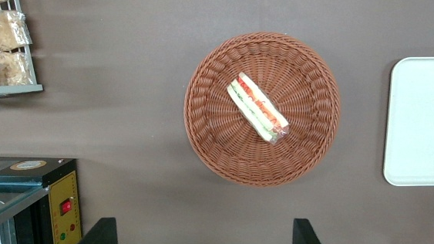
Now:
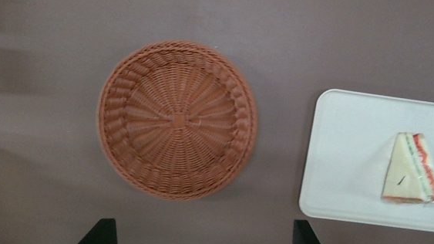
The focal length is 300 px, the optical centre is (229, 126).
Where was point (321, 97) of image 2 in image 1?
[395, 67]
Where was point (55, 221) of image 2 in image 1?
[151, 222]
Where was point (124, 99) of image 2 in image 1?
[204, 97]
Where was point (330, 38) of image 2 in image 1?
[399, 7]
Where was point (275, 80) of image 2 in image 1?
[347, 57]
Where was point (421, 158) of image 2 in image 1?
out of view
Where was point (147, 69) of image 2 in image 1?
[223, 66]
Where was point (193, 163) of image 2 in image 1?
[277, 149]
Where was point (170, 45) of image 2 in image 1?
[248, 39]
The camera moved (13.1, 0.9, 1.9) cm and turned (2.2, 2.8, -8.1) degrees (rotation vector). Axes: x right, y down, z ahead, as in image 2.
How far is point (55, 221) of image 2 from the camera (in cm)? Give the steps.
In image 1: (151, 222)
Lens distortion: small
Corrected for the turn = (151, 222) rotated by (-2.2, -2.8, 8.1) degrees = (120, 223)
Disparity in x = 120 - 55 = 65 px
Pixels from centre = 120 - 229 = -109 px
Depth = (focal length * move right - pixels from centre * move ahead) / disparity = (300 * 13.1 - (-109) * 1.9) / 65 = (3930 - (-207.1)) / 65 = 4137.1 / 65 = 63.6 cm
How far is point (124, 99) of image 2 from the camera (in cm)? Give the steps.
In image 1: (204, 97)
Lens distortion: small
Corrected for the turn = (204, 97) rotated by (-2.2, -2.8, 8.1) degrees = (193, 104)
Disparity in x = 193 - 124 = 69 px
Pixels from centre = 193 - 229 = -36 px
Depth = (focal length * move right - pixels from centre * move ahead) / disparity = (300 * 13.1 - (-36) * 1.9) / 69 = (3930 - (-68.4)) / 69 = 3998.4 / 69 = 57.9 cm
